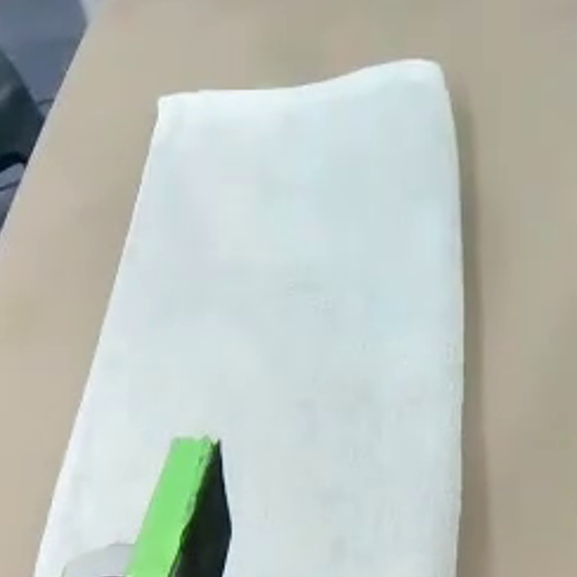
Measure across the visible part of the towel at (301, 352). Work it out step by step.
Actual span: about 18.4 cm
Endpoints: (97, 340), (461, 363)
Apparent span = sqrt((461 - 97)^2 + (363 - 340)^2) = 365 px
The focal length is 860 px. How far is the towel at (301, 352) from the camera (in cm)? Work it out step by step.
Distance = focal length * actual span / apparent span = 860 * 18.4 / 365 = 43.4 cm
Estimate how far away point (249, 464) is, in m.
0.368
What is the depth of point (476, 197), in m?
0.476
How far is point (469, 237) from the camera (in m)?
0.456
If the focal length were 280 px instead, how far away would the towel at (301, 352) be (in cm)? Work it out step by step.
Distance = focal length * actual span / apparent span = 280 * 18.4 / 365 = 14.1 cm
